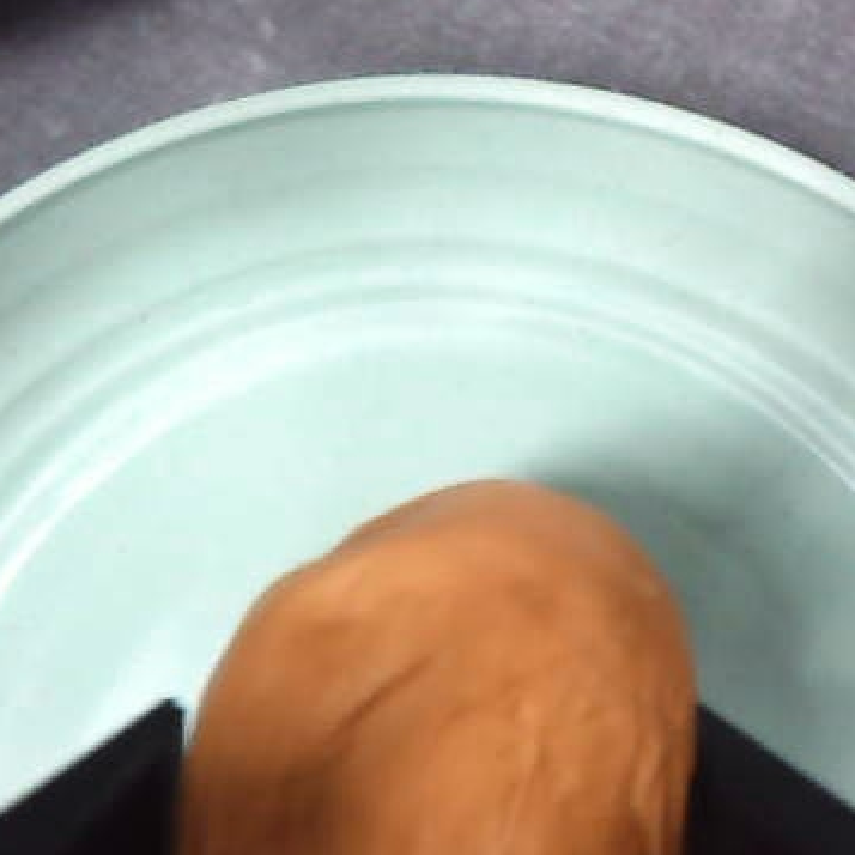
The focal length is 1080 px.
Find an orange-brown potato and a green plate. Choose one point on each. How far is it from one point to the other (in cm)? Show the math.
Orange-brown potato: at (439, 769), depth ~ 8.6 cm
Green plate: at (281, 314), depth ~ 15.1 cm
Difference across the image ~ 5.0 cm
Depth difference = 15.1 - 8.6 = 6.5 cm
Distance = sqrt(difference across the image**2 + depth difference**2) = sqrt(5.0**2 + 6.5**2) = 8.2 cm
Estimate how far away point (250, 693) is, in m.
0.09
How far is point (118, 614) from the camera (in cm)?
15.2
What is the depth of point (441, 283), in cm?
14.8
